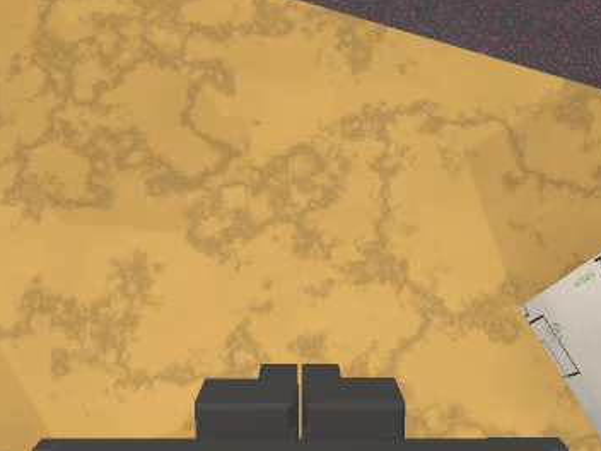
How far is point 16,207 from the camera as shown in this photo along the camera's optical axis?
315mm

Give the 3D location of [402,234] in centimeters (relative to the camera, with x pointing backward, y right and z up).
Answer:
(-31.3, 5.0, -0.5)

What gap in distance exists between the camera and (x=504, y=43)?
1.175 m

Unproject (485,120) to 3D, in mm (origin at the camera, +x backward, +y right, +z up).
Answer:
(-337, 97, 54)

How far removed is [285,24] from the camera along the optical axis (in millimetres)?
356

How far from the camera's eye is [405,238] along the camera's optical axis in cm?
31.2

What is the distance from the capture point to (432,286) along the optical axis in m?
0.304

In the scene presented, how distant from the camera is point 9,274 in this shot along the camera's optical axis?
11.93 inches

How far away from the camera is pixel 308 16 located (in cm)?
35.8

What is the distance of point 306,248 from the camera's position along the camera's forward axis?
0.310m

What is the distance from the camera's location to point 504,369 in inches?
11.40
